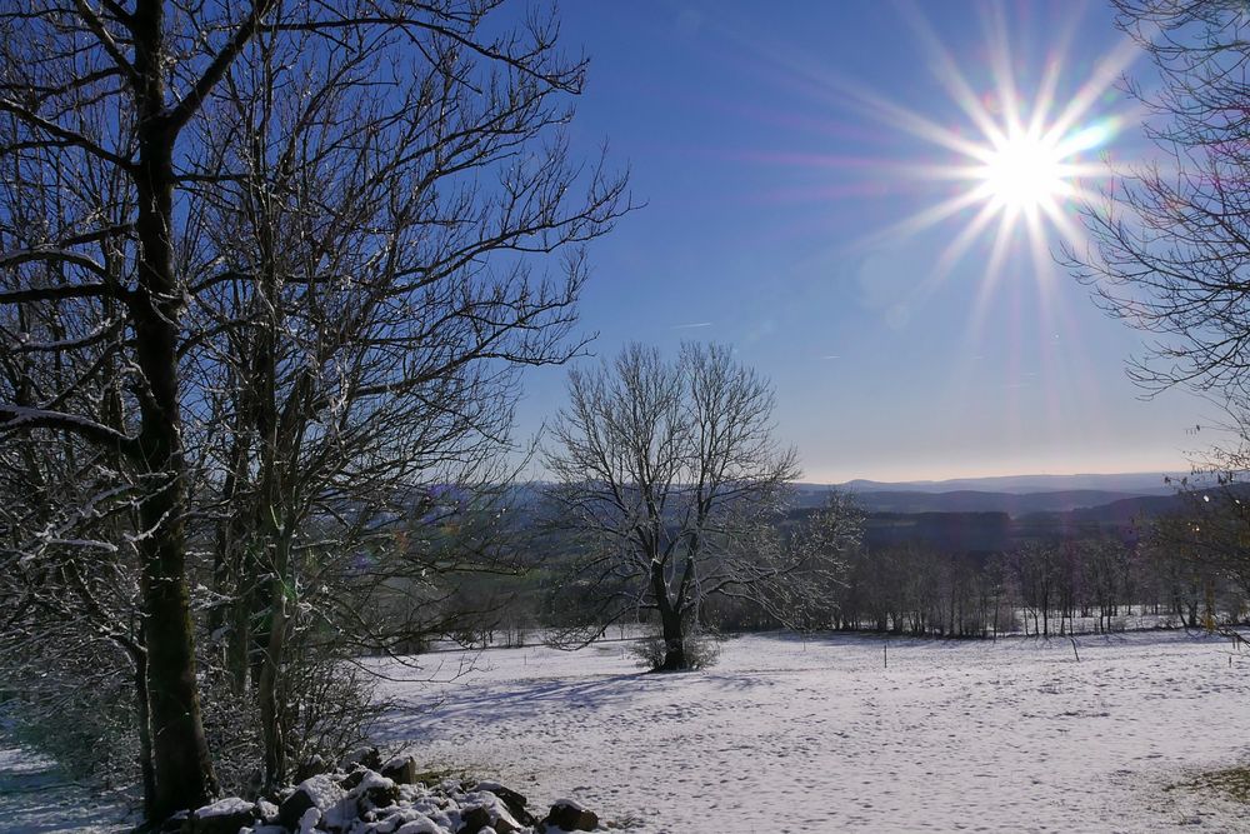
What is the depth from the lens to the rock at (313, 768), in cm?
631.6
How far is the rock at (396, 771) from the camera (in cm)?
665.2
